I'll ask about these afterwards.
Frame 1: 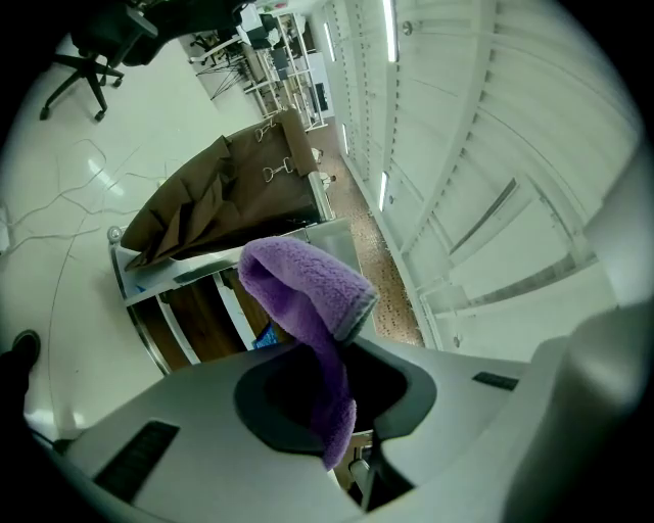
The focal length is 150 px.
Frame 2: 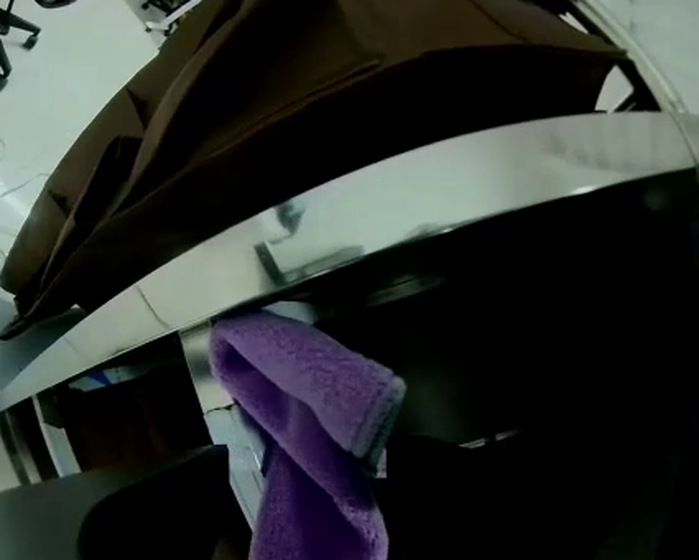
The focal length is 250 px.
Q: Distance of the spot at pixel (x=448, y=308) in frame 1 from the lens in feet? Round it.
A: 8 feet from the camera.
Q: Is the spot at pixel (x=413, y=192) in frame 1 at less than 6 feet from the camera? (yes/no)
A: No
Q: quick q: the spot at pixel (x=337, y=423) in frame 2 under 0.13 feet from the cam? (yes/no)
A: No
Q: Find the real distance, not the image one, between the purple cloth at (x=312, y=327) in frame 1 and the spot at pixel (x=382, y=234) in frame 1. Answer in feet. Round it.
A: Approximately 15 feet.
